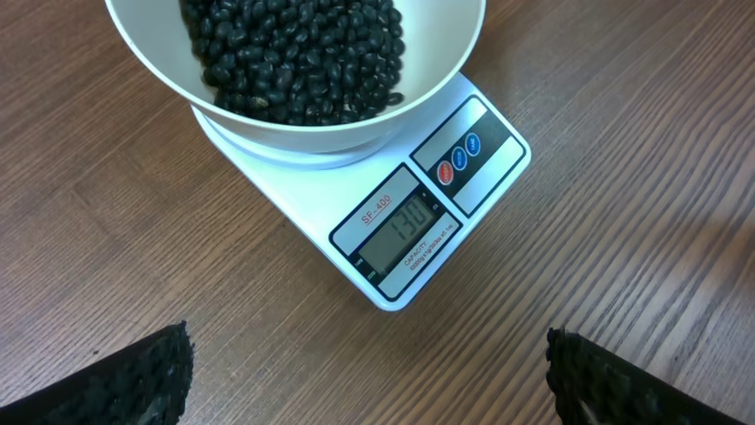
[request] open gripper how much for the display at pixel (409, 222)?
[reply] Something like 22 mm.
